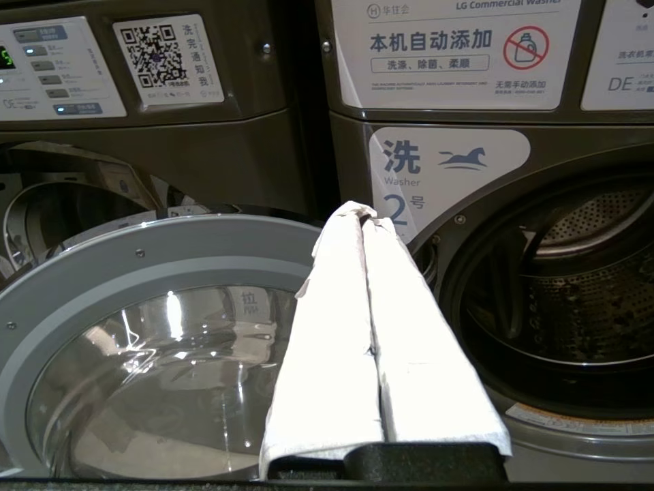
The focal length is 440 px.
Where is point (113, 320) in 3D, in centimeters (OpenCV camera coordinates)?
(-20.1, 7.0, 41.4)

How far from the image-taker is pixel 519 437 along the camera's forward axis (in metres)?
0.738

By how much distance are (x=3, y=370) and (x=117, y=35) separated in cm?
34.3

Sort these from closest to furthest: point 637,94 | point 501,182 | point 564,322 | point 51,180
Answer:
point 637,94 → point 501,182 → point 51,180 → point 564,322

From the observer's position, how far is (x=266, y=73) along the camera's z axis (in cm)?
45.1

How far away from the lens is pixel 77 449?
459 mm

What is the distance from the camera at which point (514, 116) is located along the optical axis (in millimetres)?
388

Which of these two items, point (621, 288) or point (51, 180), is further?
point (621, 288)

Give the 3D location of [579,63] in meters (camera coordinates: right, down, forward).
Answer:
(0.195, -0.141, 0.348)

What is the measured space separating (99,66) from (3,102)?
16.0 cm

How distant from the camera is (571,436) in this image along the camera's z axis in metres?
0.720

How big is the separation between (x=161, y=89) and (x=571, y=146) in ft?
1.322

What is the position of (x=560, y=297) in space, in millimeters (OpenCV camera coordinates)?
(528, 118, 1014)

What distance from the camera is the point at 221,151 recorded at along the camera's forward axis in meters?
0.503

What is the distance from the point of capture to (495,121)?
394 mm

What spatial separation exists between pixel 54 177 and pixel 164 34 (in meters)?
0.306

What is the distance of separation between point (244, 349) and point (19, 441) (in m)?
0.262

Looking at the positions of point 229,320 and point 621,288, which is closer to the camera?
point 229,320

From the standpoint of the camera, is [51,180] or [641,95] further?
[51,180]

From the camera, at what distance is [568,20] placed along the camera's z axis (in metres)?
0.332

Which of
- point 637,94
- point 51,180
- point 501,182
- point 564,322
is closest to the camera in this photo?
point 637,94

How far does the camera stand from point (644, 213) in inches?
37.90

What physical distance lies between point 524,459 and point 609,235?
1.801 feet
